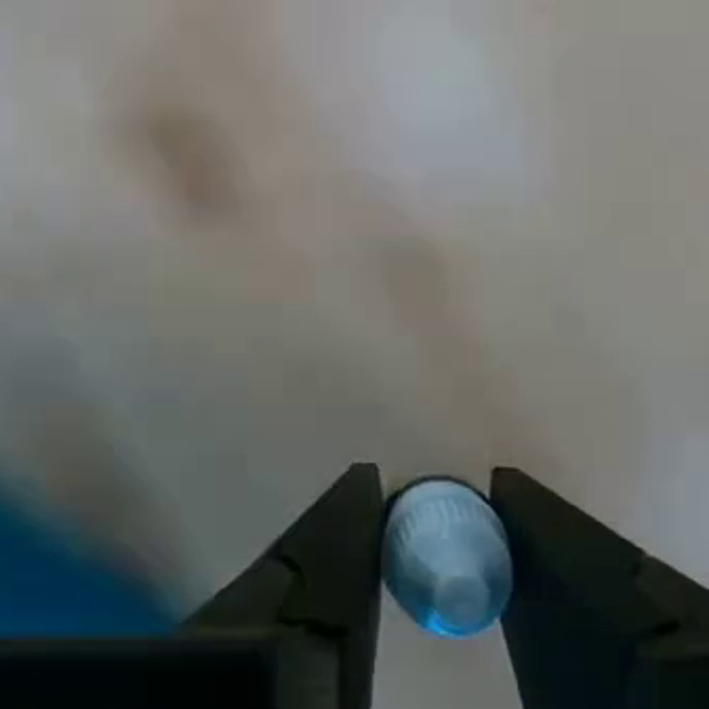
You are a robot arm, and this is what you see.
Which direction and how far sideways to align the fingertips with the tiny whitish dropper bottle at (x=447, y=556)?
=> left by 0.1 inches
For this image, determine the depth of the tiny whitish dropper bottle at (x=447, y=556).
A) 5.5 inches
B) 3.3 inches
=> B) 3.3 inches
